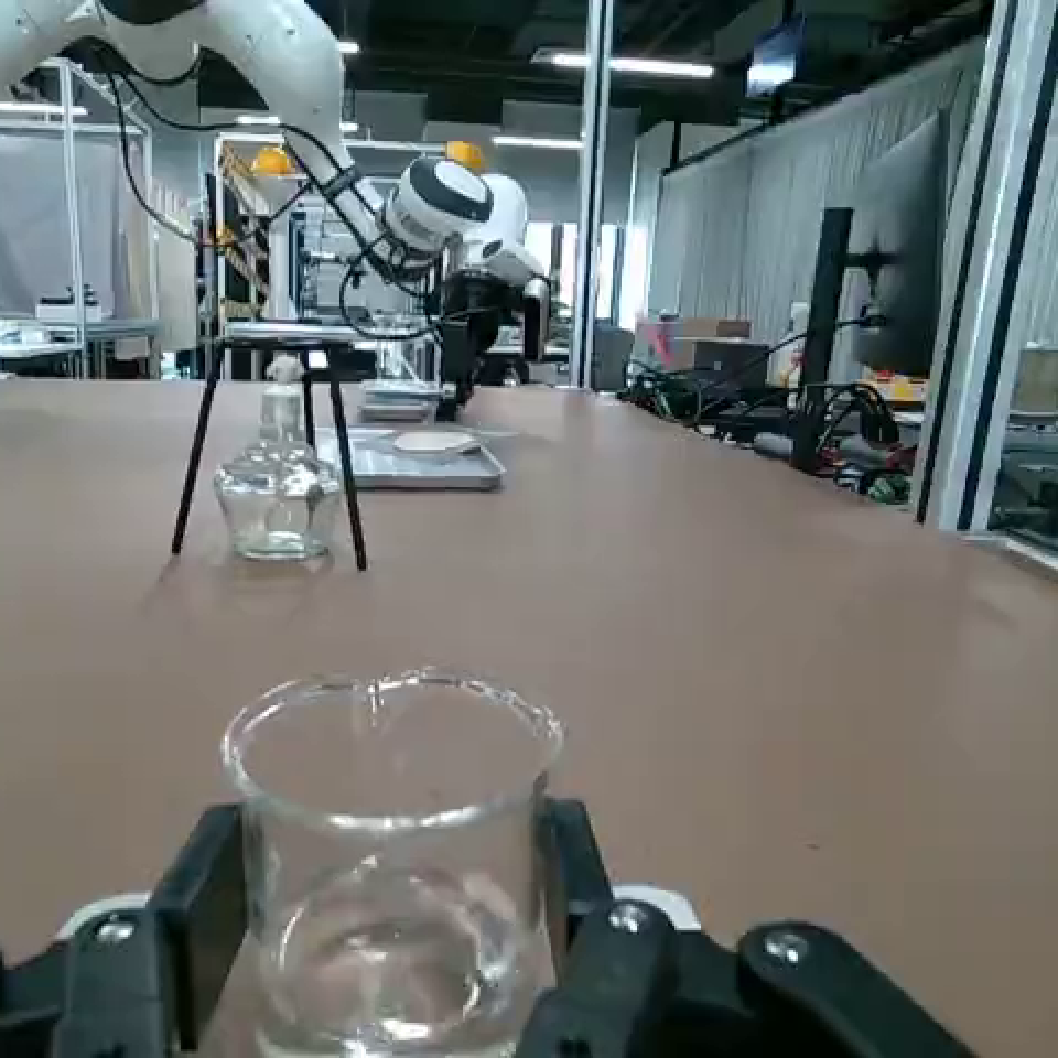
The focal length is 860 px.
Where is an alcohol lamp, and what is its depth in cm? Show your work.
Location: (278, 492)
Edge pixels: (214, 480), (314, 452)
Span in pixels = √((314 - 214)² + (480 - 452)²) = 104 px
True span ≈ 6.0 cm
Distance = focal length × true span / span in pixels = 860 × 6.0 / 104 = 49.6 cm
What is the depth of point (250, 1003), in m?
0.18
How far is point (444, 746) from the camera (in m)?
0.17
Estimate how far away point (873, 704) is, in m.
0.34
